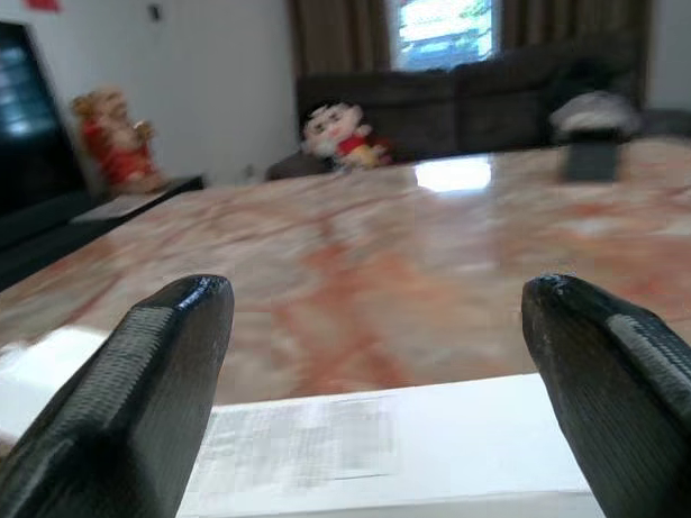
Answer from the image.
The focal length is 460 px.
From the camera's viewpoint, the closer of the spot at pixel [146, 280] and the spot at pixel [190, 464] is the spot at pixel [190, 464].
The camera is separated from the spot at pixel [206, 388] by 8.5 cm.
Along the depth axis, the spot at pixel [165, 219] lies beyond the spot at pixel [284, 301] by 33.7 cm.
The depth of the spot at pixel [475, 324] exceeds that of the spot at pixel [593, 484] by 23.0 cm.
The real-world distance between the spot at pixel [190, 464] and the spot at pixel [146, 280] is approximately 44.5 cm.
